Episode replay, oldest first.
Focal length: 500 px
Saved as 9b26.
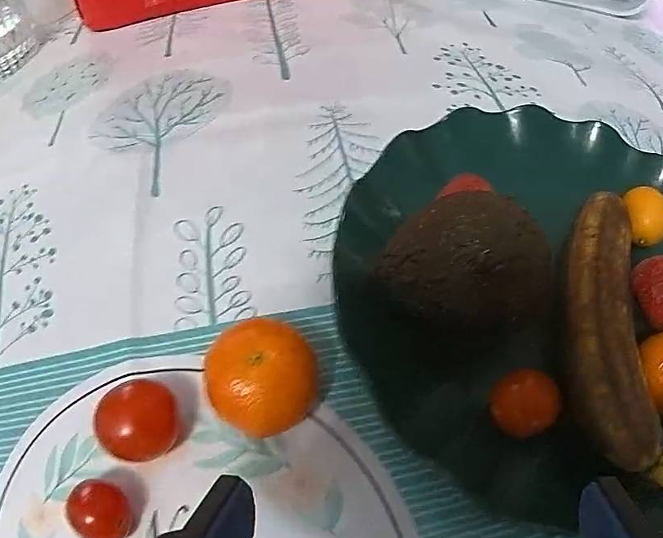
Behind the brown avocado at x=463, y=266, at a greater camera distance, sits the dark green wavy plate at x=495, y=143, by 3.5 inches.
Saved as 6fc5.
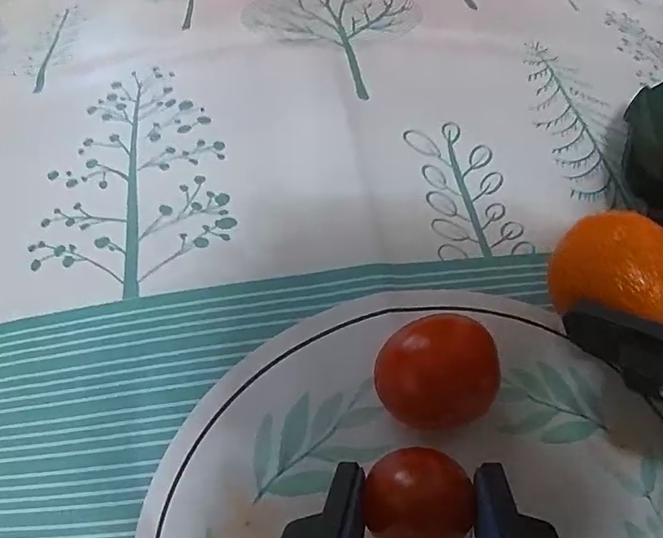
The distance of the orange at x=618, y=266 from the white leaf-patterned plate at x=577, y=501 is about 3.0 inches.
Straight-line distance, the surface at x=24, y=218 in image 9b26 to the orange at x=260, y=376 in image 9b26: 8.0 inches.
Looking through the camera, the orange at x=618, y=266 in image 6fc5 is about 4.7 inches away.
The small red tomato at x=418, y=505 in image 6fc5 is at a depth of 4.0 inches.
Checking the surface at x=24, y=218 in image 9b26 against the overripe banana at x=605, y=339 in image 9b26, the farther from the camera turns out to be the surface at x=24, y=218 in image 9b26.
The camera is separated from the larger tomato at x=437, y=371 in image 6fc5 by 5.0 inches.
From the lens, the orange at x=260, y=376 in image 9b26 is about 6.9 inches away.
